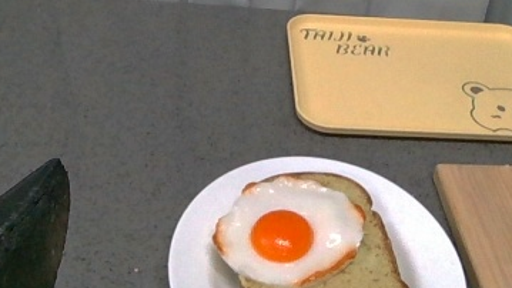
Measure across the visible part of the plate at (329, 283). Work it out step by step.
Actual span ≈ 19.5 cm
Endpoints: (170, 283), (465, 283)
Apparent span = 465 − 170 = 295 px
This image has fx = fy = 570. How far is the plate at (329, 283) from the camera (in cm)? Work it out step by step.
Distance = focal length × actual span ÷ apparent span = 570 × 19.5 ÷ 295 = 37.7 cm
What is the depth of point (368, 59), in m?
0.665
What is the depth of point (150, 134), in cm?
53.4
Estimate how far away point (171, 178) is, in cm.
48.5
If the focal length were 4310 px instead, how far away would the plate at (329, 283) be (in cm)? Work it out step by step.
Distance = focal length × actual span ÷ apparent span = 4310 × 19.5 ÷ 295 = 284.9 cm
